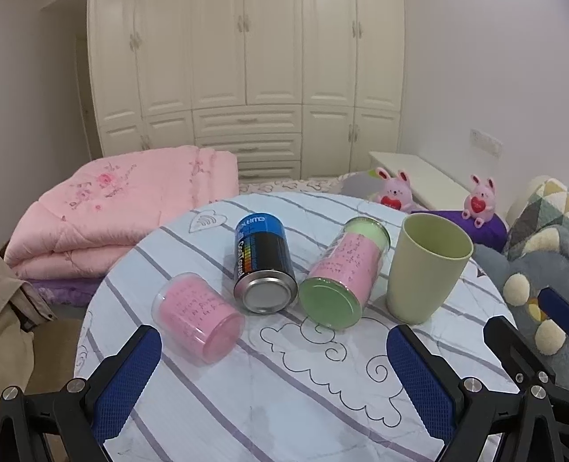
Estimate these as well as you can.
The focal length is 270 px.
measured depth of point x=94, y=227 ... 0.711 meters
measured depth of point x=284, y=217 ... 0.446 meters
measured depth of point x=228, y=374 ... 0.212 meters
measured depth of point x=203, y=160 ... 1.330 meters
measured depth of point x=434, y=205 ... 1.054 meters
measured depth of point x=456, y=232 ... 0.244 meters
